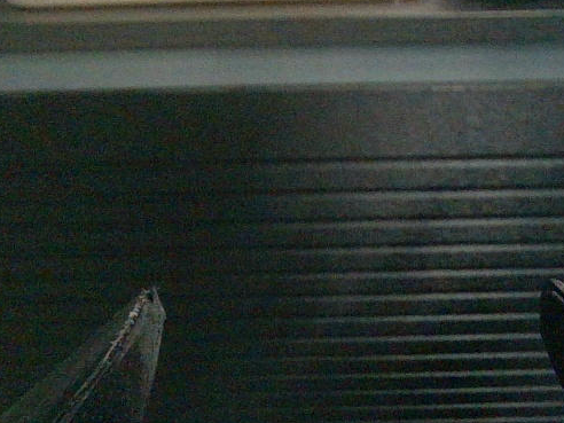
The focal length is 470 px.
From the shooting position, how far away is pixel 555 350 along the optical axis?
0.09m

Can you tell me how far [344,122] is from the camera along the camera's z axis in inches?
10.79

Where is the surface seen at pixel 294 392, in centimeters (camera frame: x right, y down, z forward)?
(1.0, 15.2, 38.7)

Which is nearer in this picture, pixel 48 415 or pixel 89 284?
pixel 48 415

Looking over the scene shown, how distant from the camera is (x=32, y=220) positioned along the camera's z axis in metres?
0.32

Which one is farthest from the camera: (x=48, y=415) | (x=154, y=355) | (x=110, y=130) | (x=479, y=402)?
(x=479, y=402)

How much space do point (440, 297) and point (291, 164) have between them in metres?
0.15

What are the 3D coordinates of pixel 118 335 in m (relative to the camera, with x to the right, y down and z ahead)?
(-0.029, 0.022, 0.084)

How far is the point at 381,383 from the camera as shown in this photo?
15.00 inches

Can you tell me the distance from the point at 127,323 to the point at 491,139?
0.25 m

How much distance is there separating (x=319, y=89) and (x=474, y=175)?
11.3cm

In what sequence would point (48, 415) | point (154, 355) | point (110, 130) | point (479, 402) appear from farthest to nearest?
point (479, 402) → point (110, 130) → point (154, 355) → point (48, 415)

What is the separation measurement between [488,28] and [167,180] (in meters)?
0.21

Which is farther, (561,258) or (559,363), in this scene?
(561,258)

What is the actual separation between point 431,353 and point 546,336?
0.961ft

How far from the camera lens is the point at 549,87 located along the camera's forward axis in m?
0.26

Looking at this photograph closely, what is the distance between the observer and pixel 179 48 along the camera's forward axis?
281 mm

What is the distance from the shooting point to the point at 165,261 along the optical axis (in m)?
0.33

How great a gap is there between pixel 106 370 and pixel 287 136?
21.8 centimetres

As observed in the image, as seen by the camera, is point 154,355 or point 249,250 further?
point 249,250

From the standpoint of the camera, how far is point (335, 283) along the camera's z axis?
33.5cm

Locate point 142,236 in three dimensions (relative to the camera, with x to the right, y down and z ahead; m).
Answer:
(-0.095, 0.017, 0.322)

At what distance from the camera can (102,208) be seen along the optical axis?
1.021 ft
